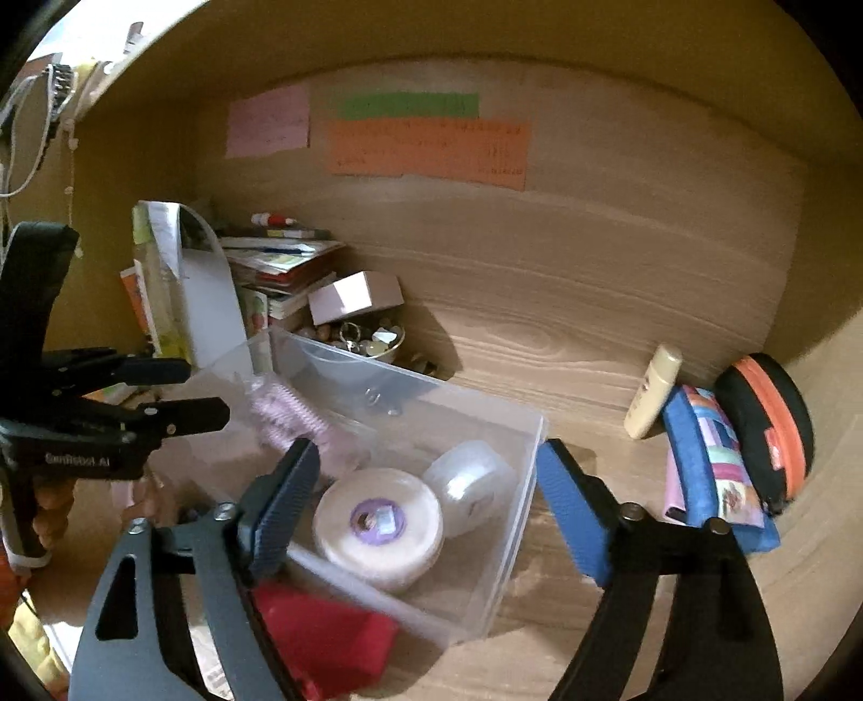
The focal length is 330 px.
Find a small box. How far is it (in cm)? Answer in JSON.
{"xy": [370, 290], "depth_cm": 29.7}
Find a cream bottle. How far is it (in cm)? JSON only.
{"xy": [663, 368], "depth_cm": 25.2}
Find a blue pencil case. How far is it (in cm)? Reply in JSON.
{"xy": [705, 458], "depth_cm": 19.0}
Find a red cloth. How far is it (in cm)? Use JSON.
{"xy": [357, 638], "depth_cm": 11.6}
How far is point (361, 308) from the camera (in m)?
0.300
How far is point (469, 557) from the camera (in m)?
0.199
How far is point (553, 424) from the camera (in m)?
0.318
